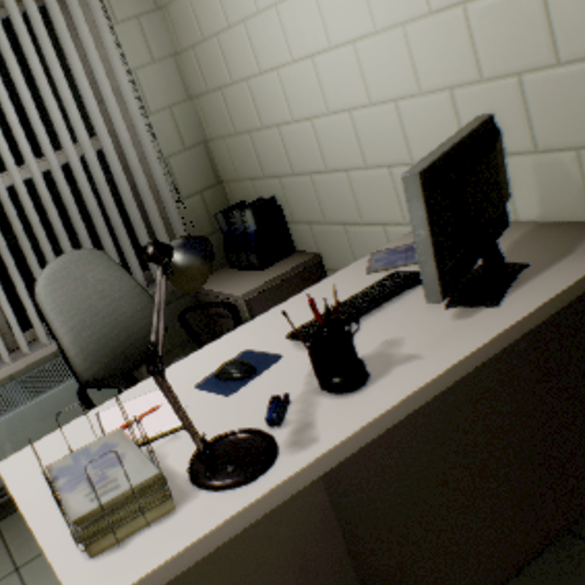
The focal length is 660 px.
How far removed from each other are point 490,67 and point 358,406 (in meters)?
1.23

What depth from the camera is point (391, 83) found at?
2523 millimetres

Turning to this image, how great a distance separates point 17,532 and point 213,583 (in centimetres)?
211

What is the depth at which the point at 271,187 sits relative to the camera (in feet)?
11.2

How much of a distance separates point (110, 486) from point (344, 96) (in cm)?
192

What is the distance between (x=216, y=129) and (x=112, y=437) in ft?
7.78

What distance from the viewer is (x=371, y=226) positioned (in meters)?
2.98

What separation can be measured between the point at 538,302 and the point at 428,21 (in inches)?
41.0

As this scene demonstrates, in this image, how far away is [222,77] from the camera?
3301mm

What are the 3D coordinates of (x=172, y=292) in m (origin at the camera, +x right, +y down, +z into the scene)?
(-0.69, 0.00, 3.65)

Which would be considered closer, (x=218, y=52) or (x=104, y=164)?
(x=218, y=52)

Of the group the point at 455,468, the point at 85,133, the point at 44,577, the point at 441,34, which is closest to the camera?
the point at 455,468

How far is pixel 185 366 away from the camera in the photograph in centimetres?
207

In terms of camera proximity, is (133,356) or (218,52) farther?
(218,52)

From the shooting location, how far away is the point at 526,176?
230 centimetres

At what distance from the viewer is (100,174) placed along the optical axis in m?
3.18

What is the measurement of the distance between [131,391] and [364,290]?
80cm

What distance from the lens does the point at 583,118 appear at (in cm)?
207

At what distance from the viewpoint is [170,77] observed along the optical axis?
3.51 meters

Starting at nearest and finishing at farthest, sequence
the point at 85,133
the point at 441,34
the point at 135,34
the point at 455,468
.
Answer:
the point at 455,468 → the point at 441,34 → the point at 85,133 → the point at 135,34

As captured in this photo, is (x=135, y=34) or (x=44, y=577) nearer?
(x=44, y=577)

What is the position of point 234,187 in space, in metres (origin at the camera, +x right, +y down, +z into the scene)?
(-0.34, -0.59, 3.69)

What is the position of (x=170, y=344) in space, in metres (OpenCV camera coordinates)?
(-0.70, 0.29, 3.67)
